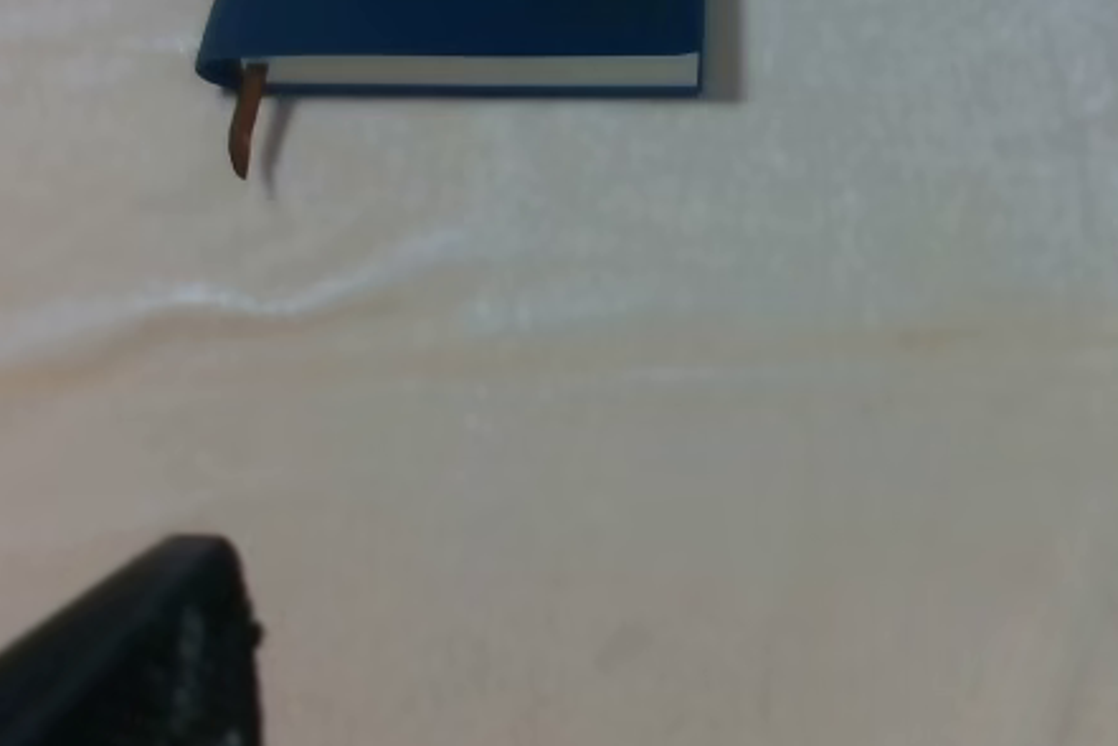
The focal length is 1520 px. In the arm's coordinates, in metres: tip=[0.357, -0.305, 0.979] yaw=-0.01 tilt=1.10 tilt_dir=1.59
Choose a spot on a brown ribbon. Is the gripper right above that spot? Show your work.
Brown ribbon: at (244, 123)
Where the gripper would land: below the picture
Gap right in the picture ≈ -0.181 m
Gap up in the picture ≈ 0.282 m
Picture right, in the arm's axes = (cos(yaw), sin(yaw)) = (cos(-0.01), sin(-0.01)) = (1.000, -0.010)
Picture up, in the arm's axes = (-sin(yaw), cos(yaw)) = (0.010, 1.000)
Move = gap right × picture right + gap up × picture up = -0.181 × (1.000, -0.010) + 0.282 × (0.010, 1.000) = (-0.178, 0.284) m
New position = tip + move = (0.357, -0.305) + (-0.178, 0.284) = (0.179, -0.021) m
Distance to move = √((-0.178)² + 0.284²) = 0.335 m
Lined up (within 0.02 m)? 0.335 ≥ 0.02, so no
